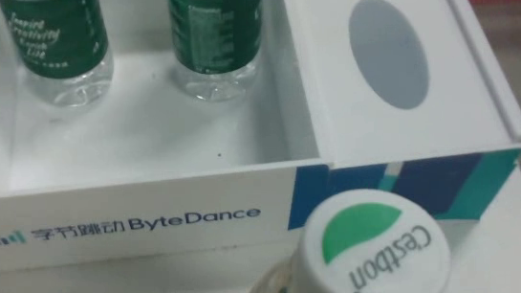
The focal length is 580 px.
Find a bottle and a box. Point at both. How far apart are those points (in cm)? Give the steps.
Bottle: pixel (58, 33), depth: about 34.8 cm
Box: pixel (409, 112), depth: about 30.7 cm
Gap across the image: about 20.4 cm
Depth gap = 34.8 - 30.7 = 4.1 cm
Total distance = sqrt(gap across the image^2 + depth gap^2) = sqrt(20.4^2 + 4.1^2) = 20.8 cm
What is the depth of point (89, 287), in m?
0.343
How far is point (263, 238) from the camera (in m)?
0.346
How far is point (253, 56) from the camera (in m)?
0.381
